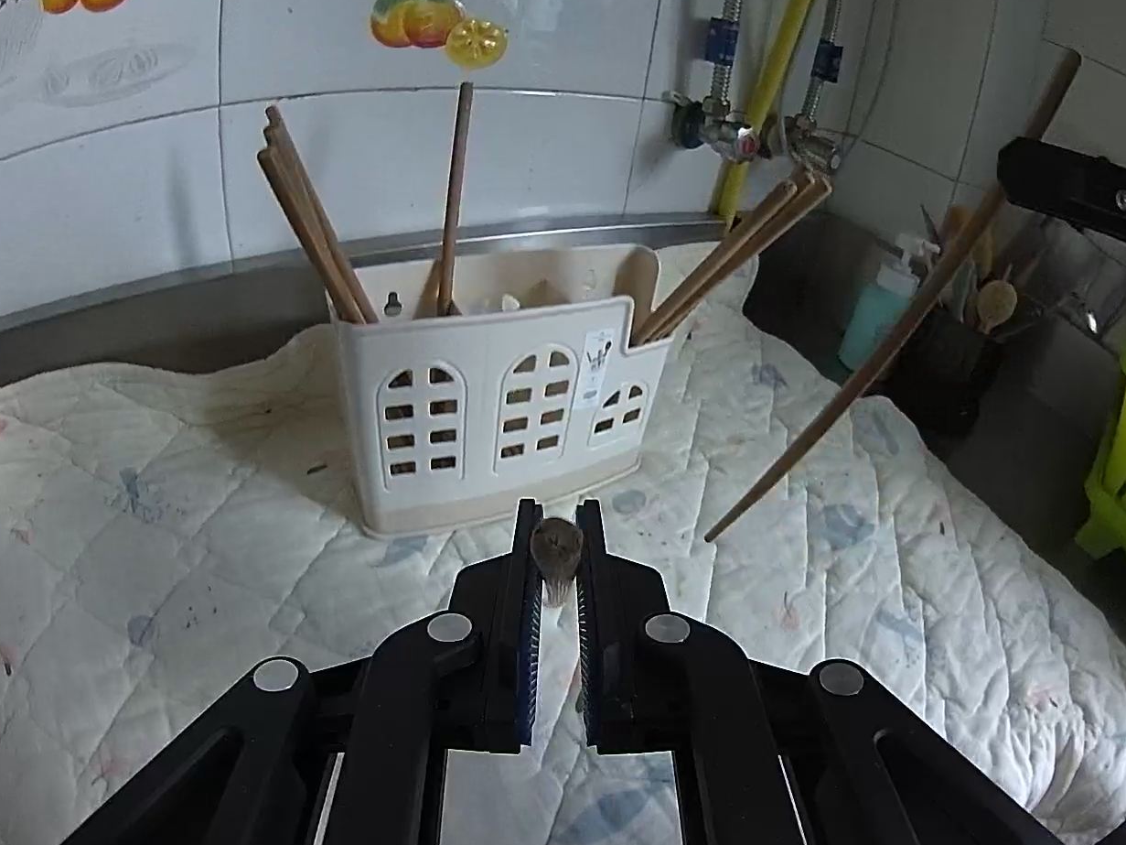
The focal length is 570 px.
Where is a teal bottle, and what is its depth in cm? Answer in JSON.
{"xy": [873, 323], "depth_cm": 52.3}
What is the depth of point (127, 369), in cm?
29.1
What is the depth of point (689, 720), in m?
0.060
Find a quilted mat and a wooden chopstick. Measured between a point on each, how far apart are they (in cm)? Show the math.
Quilted mat: pixel (101, 515), depth ≈ 26.5 cm
Wooden chopstick: pixel (555, 558), depth ≈ 10.8 cm
Difference across the image ≈ 30.2 cm
Depth difference = 26.5 - 10.8 = 15.7 cm
Total distance = sqrt(difference across the image^2 + depth difference^2) = sqrt(30.2^2 + 15.7^2) = 34.0 cm
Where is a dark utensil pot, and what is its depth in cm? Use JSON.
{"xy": [960, 351], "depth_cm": 45.5}
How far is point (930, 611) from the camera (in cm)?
29.2
